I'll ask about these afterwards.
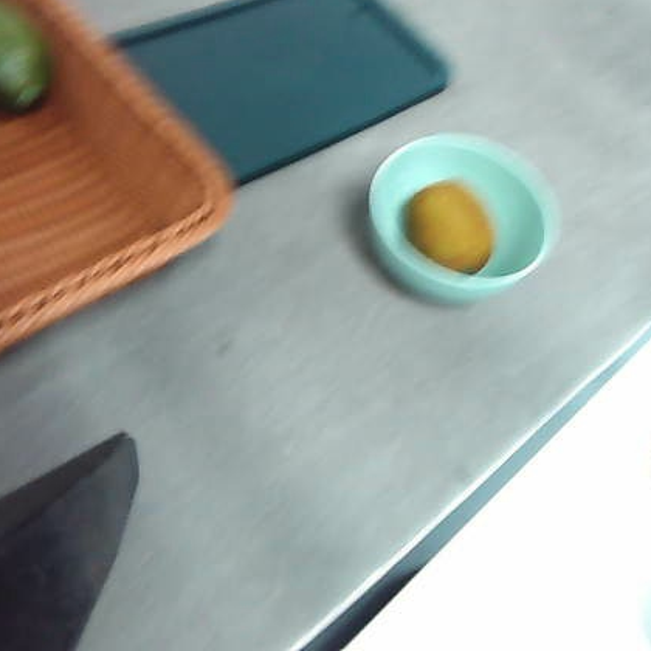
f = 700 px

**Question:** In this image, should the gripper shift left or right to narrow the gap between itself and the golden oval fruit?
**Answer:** right

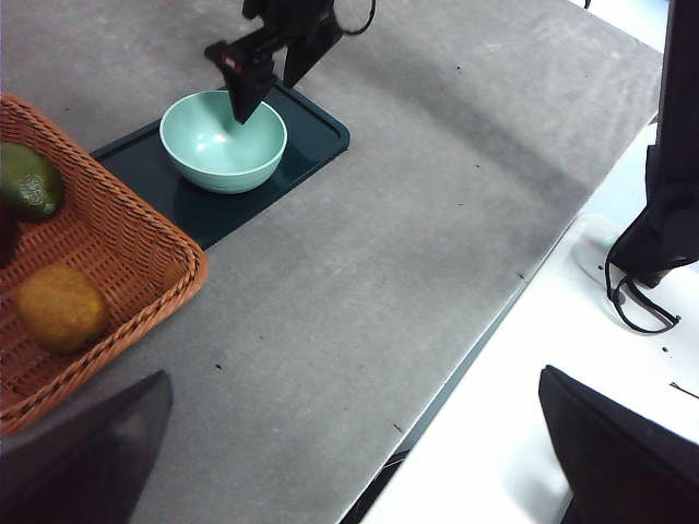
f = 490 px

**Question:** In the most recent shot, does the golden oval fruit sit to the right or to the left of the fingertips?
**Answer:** left

